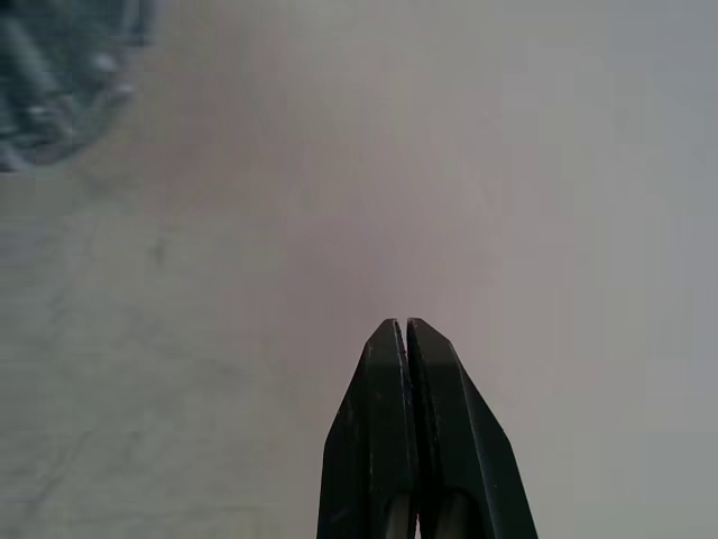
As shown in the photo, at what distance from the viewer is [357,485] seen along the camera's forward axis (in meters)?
0.062

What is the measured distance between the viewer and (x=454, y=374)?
77 millimetres

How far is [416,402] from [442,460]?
14 mm

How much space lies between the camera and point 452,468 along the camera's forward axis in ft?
0.205

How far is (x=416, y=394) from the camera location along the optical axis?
7.7cm

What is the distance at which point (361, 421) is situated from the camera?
70 millimetres

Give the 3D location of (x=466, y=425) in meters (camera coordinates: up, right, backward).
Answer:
(-0.025, 0.018, -0.069)

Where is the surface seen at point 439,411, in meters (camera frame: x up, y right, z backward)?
(-0.023, 0.014, -0.070)

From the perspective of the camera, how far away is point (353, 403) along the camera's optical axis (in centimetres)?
7.4

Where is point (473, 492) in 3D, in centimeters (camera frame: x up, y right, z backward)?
(-3.1, 1.7, -6.0)

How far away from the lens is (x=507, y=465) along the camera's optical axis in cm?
6.6

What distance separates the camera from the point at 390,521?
0.060 meters

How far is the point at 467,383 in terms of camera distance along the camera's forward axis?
76mm
